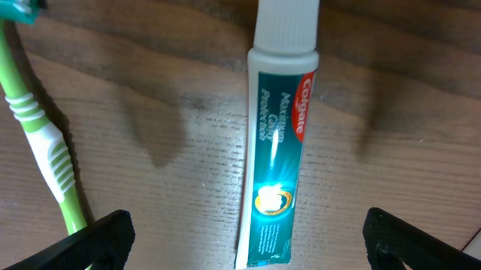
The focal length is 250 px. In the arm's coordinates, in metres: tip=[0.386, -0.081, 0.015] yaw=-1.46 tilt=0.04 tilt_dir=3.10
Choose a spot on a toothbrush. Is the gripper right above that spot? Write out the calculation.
Toothbrush: pixel (57, 156)
Spot straight below the gripper: (240, 180)
Offset right in the picture ≈ -0.078 m
Offset up in the picture ≈ 0.018 m
Picture right, in the arm's axes = (cos(yaw), sin(yaw)) = (cos(-1.46), sin(-1.46)) = (0.111, -0.994)
Picture up, in the arm's axes = (-sin(yaw), cos(yaw)) = (0.994, 0.111)
Move = offset right × picture right + offset up × picture up = -0.078 × (0.111, -0.994) + 0.018 × (0.994, 0.111) = (0.009, 0.080) m
New position = tip + move = (0.386, -0.081) + (0.009, 0.080) = (0.395, -0.001) m
Length of the move = √(0.009² + 0.080²) = 0.081 m
Lined up (within 0.02 m)? 0.081 ≥ 0.02, so no
